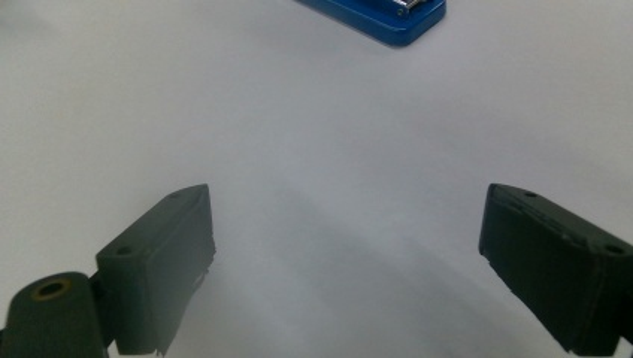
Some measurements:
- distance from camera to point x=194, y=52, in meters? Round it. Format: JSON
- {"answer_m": 0.21}
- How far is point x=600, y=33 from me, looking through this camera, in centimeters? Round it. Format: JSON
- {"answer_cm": 18}
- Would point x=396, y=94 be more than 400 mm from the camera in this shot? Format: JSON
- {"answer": false}
